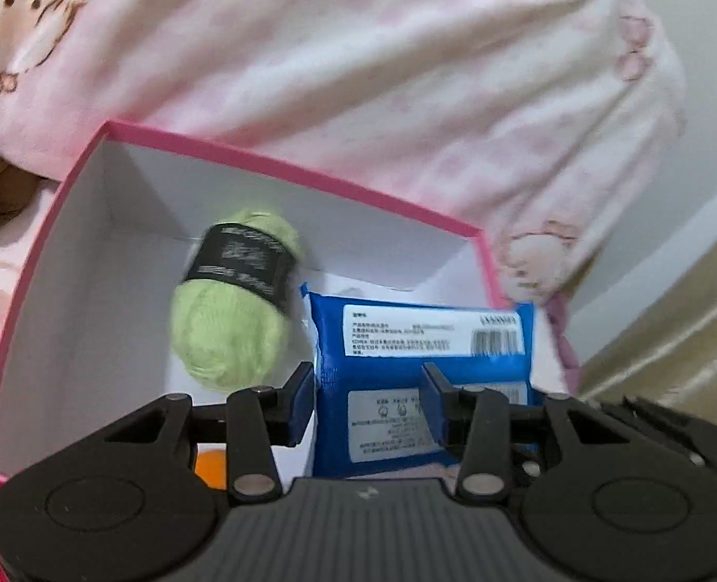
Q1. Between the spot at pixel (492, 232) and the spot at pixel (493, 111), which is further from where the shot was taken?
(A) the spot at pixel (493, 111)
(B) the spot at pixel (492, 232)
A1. B

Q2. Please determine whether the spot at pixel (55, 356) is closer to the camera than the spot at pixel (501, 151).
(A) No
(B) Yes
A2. B

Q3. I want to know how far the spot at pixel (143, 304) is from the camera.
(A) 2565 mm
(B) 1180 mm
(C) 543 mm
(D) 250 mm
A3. D

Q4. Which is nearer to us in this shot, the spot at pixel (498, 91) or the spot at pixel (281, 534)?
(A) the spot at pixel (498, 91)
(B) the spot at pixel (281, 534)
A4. B

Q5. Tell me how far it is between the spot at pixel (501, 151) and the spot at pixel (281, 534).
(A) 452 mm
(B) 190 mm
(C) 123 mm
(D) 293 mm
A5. D

